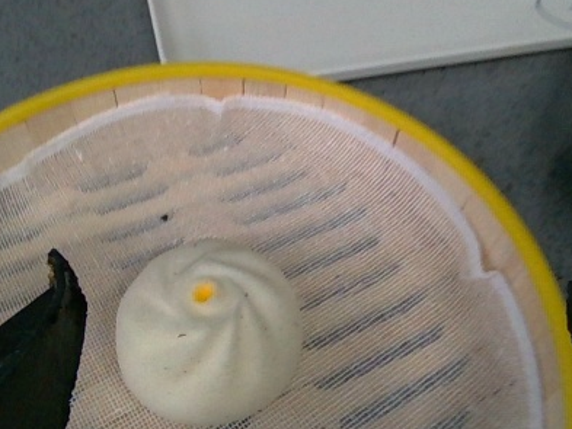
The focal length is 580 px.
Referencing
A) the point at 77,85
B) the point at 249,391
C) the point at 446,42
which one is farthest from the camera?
the point at 446,42

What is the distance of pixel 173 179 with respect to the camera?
9.25 inches

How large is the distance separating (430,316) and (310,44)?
0.652 feet

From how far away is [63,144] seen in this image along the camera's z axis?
223 mm

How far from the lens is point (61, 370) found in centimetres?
8.9

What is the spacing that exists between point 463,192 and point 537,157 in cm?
11.3

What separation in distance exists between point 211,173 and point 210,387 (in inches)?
3.93

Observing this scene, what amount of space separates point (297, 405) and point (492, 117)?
20.1cm

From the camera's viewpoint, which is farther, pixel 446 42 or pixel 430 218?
pixel 446 42

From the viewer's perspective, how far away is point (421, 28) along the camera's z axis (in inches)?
14.24

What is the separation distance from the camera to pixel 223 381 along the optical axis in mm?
163

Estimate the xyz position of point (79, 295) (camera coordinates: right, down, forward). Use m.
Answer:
(-0.034, 0.013, 0.094)

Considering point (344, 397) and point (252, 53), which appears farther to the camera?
point (252, 53)

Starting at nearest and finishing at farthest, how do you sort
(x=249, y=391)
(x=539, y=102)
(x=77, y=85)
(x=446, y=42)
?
(x=249, y=391), (x=77, y=85), (x=539, y=102), (x=446, y=42)

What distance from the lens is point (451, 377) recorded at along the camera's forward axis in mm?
192

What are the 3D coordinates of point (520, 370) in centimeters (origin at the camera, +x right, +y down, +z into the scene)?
(7.1, 4.7, 18.1)

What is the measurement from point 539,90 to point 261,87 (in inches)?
7.19

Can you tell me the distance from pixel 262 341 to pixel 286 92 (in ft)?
0.347

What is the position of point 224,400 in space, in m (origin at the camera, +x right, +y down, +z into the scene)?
(-0.017, 0.052, 0.165)

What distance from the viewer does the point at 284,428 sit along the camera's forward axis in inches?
7.08

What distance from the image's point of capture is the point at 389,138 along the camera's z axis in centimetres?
22.2

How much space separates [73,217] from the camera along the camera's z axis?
0.220m

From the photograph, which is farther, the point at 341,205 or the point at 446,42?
the point at 446,42
